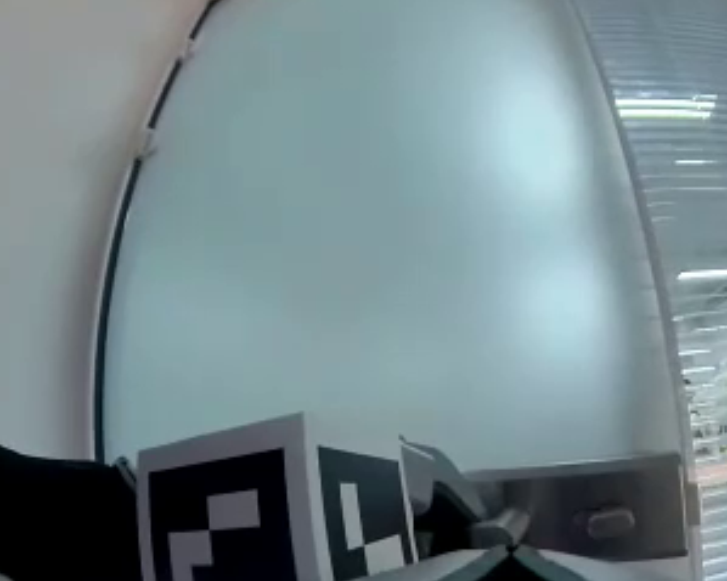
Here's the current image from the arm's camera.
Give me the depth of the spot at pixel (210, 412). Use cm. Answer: 52.5 centimetres
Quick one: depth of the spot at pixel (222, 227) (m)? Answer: 0.628 metres
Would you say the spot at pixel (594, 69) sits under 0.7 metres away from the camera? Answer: yes
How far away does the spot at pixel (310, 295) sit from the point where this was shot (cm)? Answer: 50.9 centimetres
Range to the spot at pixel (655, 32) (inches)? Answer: 16.9 inches
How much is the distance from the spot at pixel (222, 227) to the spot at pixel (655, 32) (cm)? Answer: 76.4 centimetres
